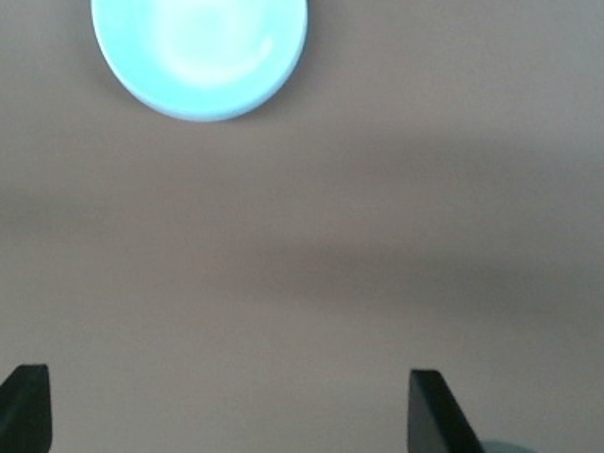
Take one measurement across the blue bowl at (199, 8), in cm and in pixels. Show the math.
Actual size ≈ 12.3 cm
Edges: (90, 8), (308, 8)
Size in the image = 308 − 90 = 218 px
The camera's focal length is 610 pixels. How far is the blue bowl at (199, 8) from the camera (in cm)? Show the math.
Distance = focal length × actual size ÷ size in the image = 610 × 12.3 ÷ 218 = 34.4 cm
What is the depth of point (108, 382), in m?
0.442
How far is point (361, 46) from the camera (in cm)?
39.0
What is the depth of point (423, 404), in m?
0.130
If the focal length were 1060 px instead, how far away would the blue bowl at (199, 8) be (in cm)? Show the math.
Distance = focal length × actual size ÷ size in the image = 1060 × 12.3 ÷ 218 = 59.8 cm
